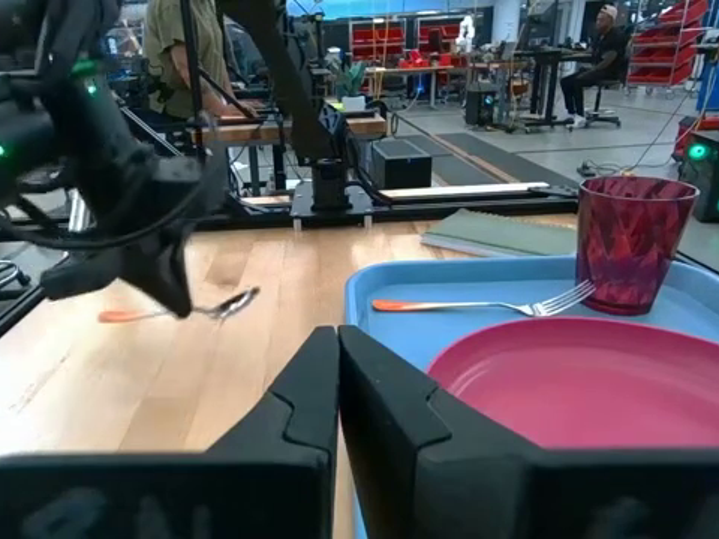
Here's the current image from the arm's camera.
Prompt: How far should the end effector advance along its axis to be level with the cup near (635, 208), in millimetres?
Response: Approximately 313 millimetres.

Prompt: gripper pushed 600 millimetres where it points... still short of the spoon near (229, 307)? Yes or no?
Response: No.

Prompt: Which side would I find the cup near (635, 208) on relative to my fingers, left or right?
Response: Right.

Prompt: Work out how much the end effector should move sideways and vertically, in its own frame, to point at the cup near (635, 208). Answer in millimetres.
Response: 283 millimetres right, then 43 millimetres down.

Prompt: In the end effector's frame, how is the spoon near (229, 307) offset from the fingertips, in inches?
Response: 3.2 inches left, then 6.4 inches down, then 14.5 inches forward.

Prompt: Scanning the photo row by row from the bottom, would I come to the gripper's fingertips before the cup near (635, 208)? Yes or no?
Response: Yes.

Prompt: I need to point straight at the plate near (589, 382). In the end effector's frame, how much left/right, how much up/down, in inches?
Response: 7.9 inches right, then 5.7 inches down.

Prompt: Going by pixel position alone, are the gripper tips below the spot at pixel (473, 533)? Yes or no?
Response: No.

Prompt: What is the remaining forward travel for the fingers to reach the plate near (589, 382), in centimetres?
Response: Approximately 20.3 centimetres.

